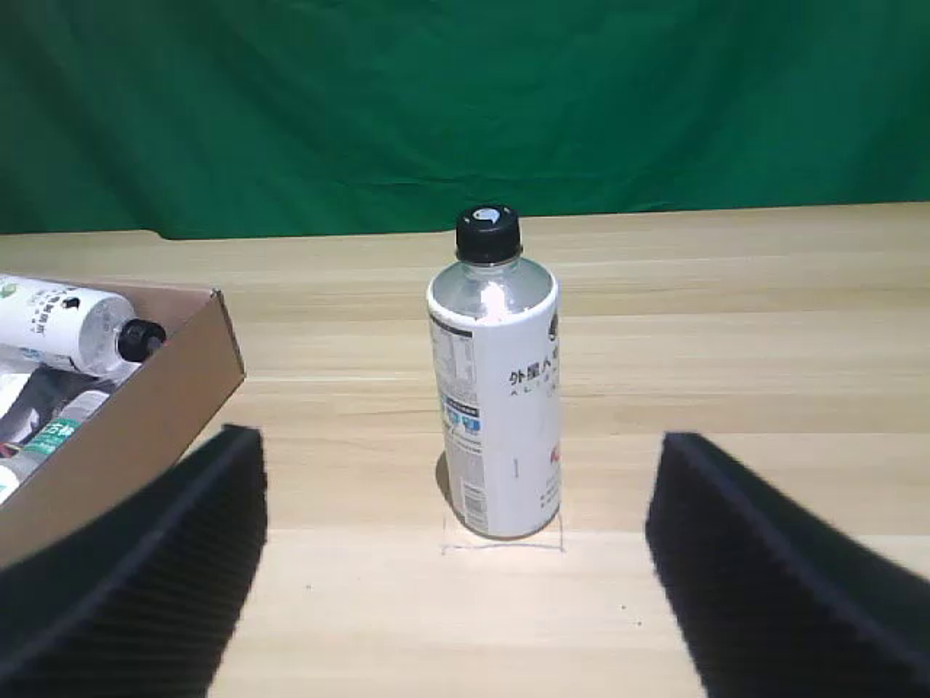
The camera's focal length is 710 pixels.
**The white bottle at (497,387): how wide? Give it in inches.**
2.5 inches.

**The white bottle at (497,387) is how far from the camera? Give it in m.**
0.345 metres.

